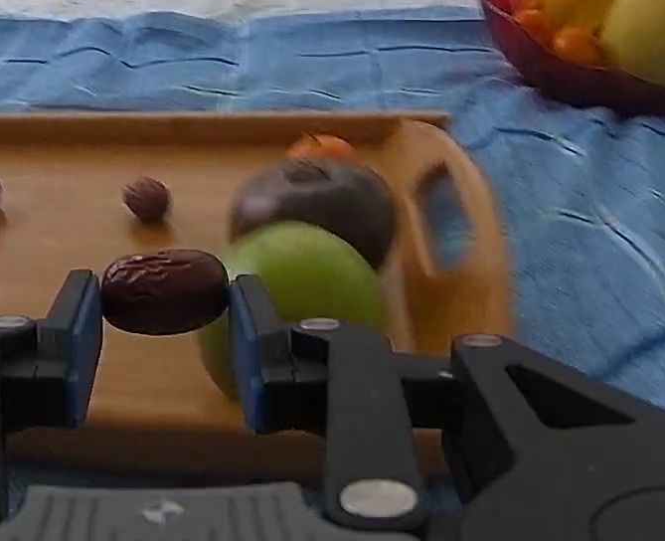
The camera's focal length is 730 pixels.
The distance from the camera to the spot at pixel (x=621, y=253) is 12in.
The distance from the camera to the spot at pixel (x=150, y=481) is 8in.
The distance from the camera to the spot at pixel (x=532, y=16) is 20in.
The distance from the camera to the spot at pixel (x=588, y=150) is 16in.
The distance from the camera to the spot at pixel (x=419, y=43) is 24in.
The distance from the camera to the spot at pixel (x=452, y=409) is 4in.
